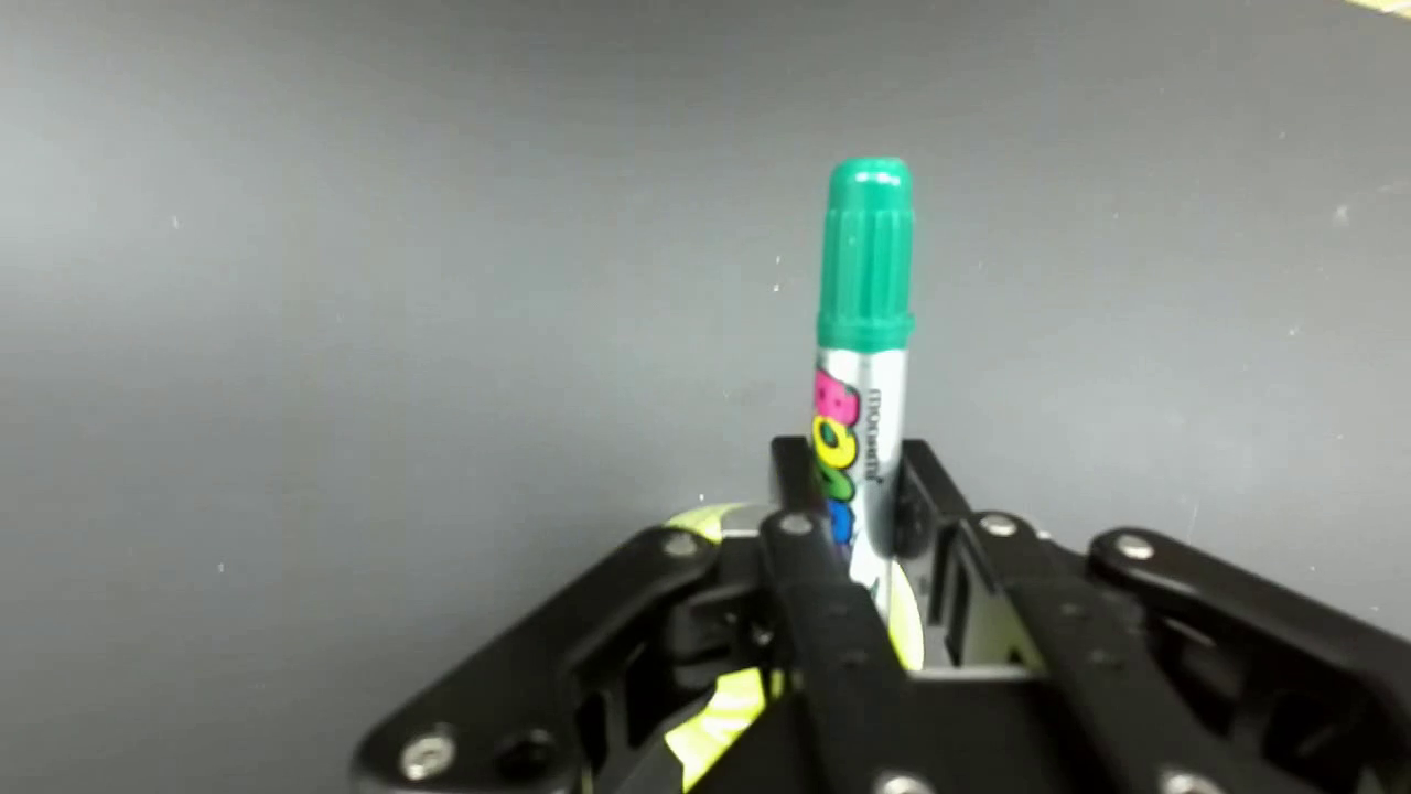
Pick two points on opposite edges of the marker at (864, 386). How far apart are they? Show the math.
Real size ~ 1.7 cm
Endpoints: (815, 383), (904, 390)
Size in pixels = sqrt((904 - 815)**2 + (390 - 383)**2) = 89 px
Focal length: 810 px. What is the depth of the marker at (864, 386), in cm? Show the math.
Distance from the camera = focal length * real size / size in pixels = 810 * 1.7 / 89 = 15.5 cm
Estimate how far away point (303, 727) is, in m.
0.298
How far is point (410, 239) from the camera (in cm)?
31.9
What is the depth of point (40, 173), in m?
0.297
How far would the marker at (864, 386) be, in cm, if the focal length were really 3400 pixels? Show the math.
Distance from the camera = focal length * real size / size in pixels = 3400 * 1.7 / 89 = 64.9 cm
